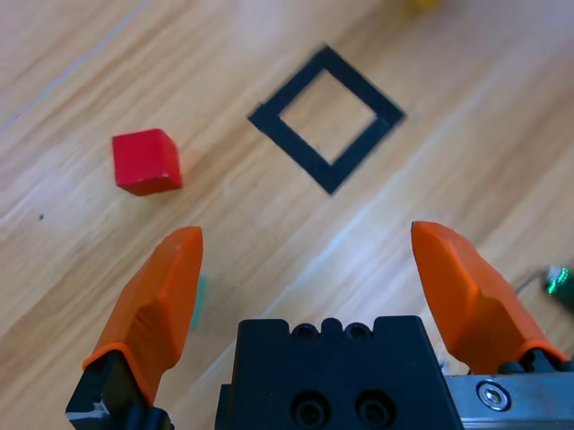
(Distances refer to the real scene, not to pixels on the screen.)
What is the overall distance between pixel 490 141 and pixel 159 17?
0.325 m

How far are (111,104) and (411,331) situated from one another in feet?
1.086

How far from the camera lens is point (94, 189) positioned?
1.007 feet

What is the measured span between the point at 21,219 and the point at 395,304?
1.071ft

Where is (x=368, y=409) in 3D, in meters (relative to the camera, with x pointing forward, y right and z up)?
(0.065, 0.015, -0.036)

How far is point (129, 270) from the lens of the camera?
0.968 ft

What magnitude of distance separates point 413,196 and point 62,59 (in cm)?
34.5

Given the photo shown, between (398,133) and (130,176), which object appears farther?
(398,133)

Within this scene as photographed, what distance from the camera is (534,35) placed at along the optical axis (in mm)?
322

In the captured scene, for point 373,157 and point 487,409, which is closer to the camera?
point 487,409

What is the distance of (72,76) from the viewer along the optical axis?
0.324m

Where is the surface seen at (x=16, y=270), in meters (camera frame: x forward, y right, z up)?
(0.297, -0.229, -0.045)

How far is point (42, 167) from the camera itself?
311 millimetres

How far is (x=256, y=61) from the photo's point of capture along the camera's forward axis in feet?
1.059

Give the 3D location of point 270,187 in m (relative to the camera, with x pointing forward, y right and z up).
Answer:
(0.304, -0.013, 0.026)

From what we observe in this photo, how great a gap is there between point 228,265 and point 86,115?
0.190 m

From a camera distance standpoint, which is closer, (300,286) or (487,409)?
(487,409)

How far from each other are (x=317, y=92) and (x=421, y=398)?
292mm

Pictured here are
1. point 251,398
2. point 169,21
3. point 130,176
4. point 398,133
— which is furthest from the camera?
point 169,21

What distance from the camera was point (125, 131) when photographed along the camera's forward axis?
31.5 centimetres

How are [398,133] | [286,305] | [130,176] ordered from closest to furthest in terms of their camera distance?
1. [130,176]
2. [286,305]
3. [398,133]

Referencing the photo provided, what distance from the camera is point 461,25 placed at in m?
0.325

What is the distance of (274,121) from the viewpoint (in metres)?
0.313
